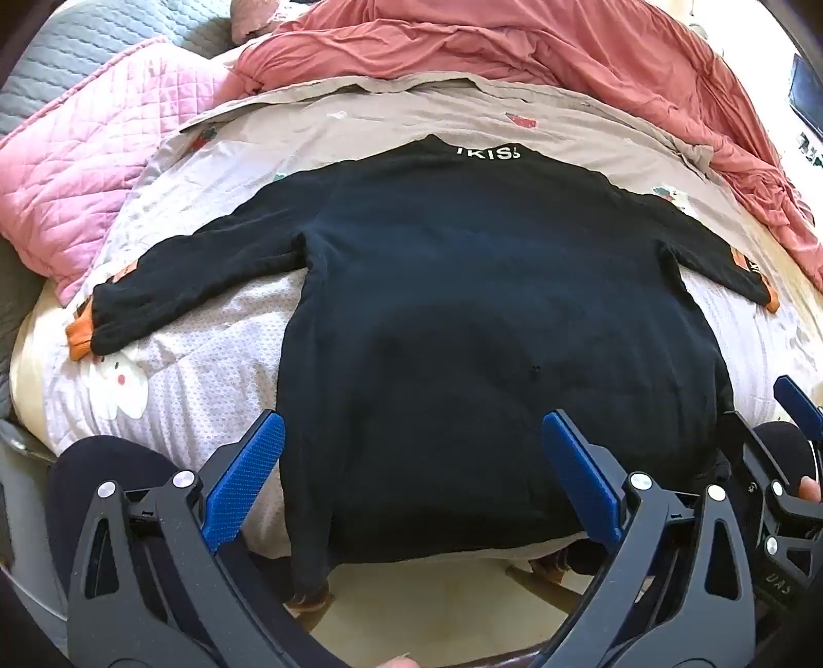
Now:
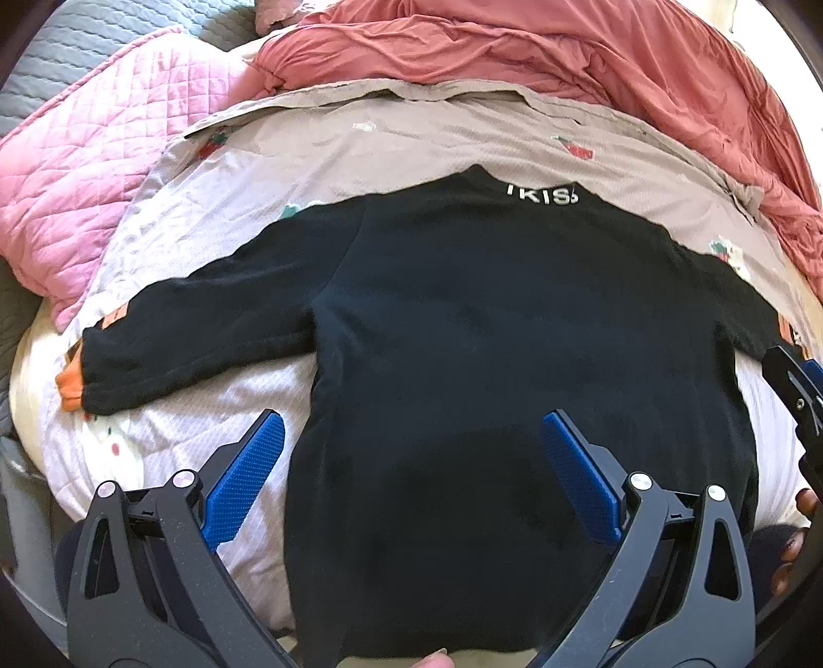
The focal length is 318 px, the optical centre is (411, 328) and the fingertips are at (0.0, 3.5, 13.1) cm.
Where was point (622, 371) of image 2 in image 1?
[566, 273]
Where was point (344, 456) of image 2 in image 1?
[332, 328]
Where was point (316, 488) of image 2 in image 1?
[306, 351]
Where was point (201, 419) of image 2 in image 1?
[206, 331]
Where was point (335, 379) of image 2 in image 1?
[321, 271]
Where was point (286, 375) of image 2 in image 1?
[281, 283]
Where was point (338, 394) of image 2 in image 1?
[324, 282]
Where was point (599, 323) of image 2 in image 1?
[541, 239]
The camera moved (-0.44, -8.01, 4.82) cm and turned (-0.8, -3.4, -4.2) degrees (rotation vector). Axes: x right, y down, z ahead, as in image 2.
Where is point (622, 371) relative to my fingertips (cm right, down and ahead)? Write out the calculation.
Match in image 1: (566, 273)
Lens distortion: too large to triangulate
Estimated depth ≈ 20.4 cm
Right of the camera ≈ 16.3 cm
Down from the camera ≈ 3.3 cm
From the fingertips = (right, down, depth) - fingertips = (16.3, 3.3, 20.4) - (0.0, 3.5, 13.1) = (16.3, -0.2, 7.3) cm
Between the fingers? no
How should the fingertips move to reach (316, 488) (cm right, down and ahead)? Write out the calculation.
Match in image 1: (306, 351)
Lens distortion: too large to triangulate
Estimated depth ≈ 15.3 cm
Right of the camera ≈ -5.2 cm
Down from the camera ≈ 8.8 cm
From the fingertips = (right, down, depth) - fingertips = (-5.2, 8.8, 15.3) - (0.0, 3.5, 13.1) = (-5.2, 5.3, 2.2) cm
Between the fingers? no
